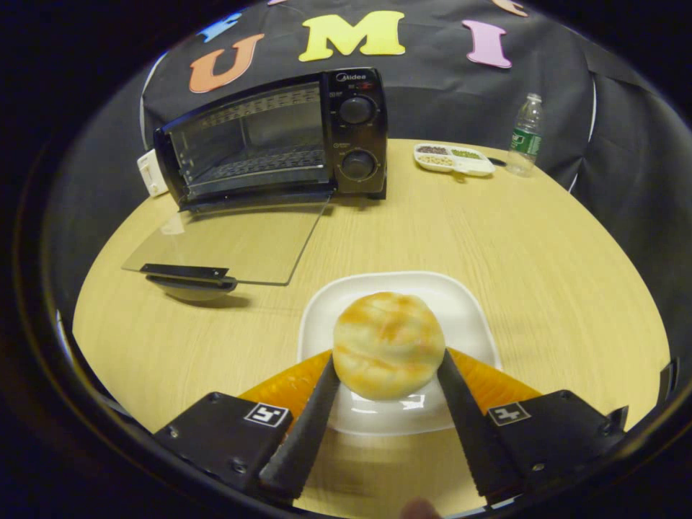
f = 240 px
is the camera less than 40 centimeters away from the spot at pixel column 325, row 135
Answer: yes
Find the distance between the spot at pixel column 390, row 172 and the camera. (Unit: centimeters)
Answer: about 36.2 centimeters
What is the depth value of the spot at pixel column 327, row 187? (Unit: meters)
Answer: about 0.280 meters
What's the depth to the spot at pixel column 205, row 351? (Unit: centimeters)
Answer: about 16.4 centimeters
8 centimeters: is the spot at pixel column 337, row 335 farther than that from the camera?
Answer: yes
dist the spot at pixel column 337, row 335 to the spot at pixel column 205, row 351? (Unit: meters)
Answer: about 0.137 meters
